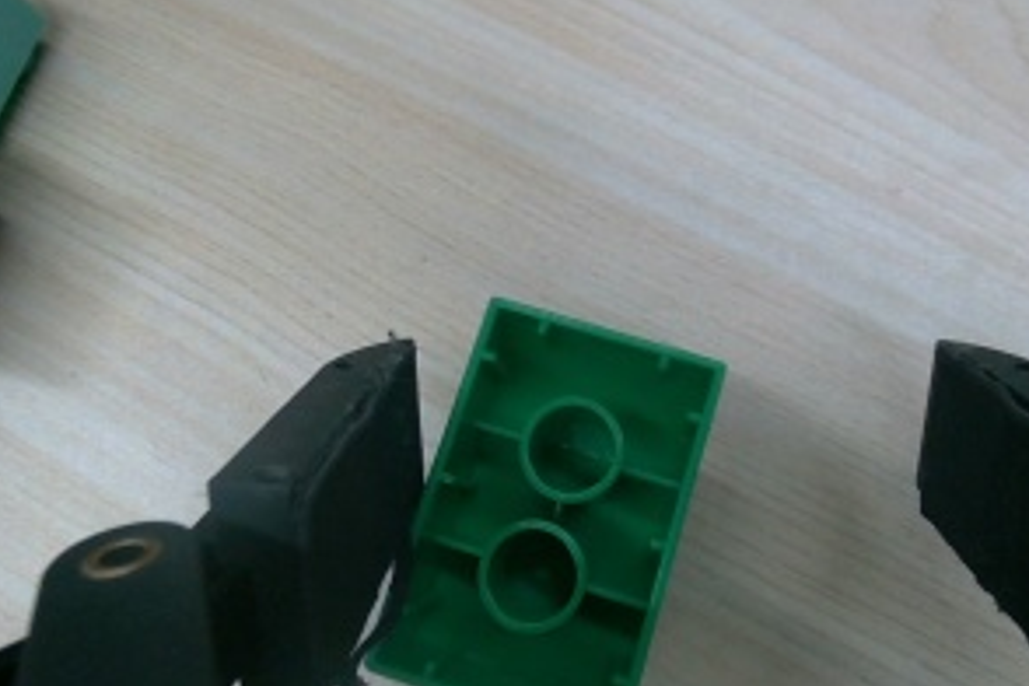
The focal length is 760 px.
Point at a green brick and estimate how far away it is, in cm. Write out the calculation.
Pixel: (582, 414)
Edges: (428, 481), (668, 558)
Size in pixels = sqrt((668 - 428)^2 + (558 - 481)^2) = 252 px
Actual size: about 2.7 cm
Distance from the camera = focal length * actual size / size in pixels = 760 * 2.7 / 252 = 8.1 cm
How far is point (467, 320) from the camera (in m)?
0.125
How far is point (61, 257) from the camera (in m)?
0.129
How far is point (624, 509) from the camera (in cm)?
8.4
